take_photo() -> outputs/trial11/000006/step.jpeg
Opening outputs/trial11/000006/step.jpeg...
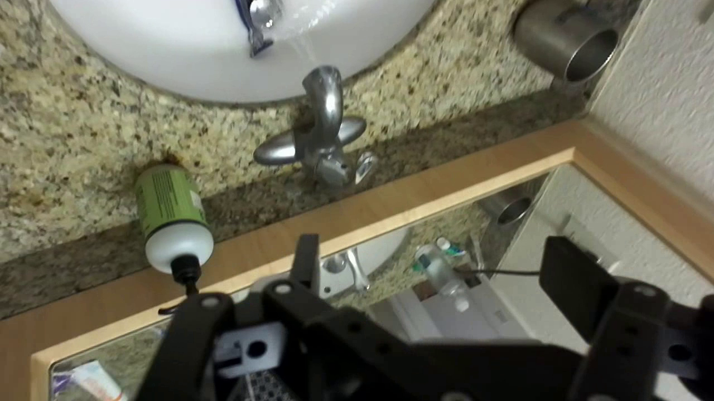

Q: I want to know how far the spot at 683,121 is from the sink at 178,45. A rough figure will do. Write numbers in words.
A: sixty-seven centimetres
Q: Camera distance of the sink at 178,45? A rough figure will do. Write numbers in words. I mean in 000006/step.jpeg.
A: forty centimetres
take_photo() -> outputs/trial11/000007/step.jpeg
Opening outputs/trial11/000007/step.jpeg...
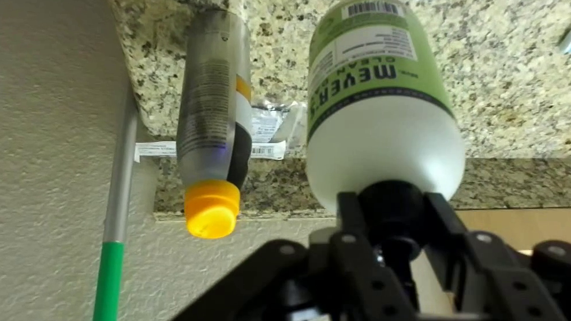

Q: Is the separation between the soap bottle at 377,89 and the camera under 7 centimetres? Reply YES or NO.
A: NO
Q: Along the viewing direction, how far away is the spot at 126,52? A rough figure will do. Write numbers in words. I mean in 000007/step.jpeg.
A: forty centimetres
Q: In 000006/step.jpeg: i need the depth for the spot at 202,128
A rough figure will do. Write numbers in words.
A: forty-seven centimetres
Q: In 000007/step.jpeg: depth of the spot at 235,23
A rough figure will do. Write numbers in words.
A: thirty-six centimetres
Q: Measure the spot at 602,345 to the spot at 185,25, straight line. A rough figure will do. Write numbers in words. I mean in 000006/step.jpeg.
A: forty-two centimetres
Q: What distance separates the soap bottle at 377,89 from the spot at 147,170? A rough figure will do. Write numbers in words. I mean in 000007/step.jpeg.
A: forty centimetres
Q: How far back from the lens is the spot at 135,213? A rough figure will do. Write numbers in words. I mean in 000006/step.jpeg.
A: fifty-one centimetres
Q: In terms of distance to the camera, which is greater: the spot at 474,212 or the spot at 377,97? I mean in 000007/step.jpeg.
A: the spot at 474,212
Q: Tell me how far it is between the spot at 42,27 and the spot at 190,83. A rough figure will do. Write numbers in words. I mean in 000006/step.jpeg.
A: thirteen centimetres
